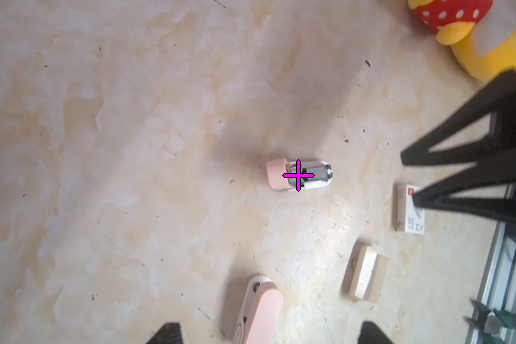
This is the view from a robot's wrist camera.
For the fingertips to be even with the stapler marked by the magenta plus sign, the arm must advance 7 in.
